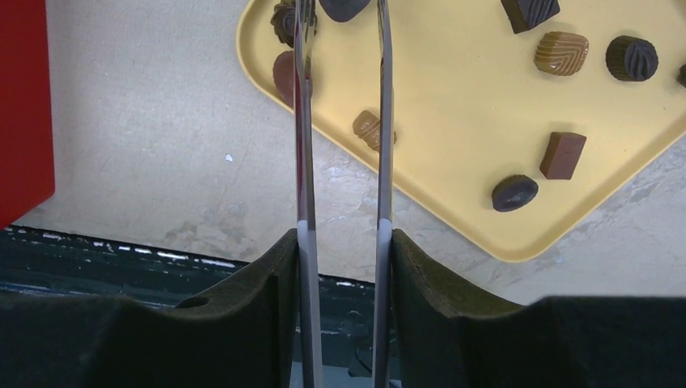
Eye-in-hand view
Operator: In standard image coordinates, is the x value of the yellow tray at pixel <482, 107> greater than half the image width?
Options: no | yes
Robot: yes
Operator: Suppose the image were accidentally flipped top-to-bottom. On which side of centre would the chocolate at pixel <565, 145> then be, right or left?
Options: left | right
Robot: right
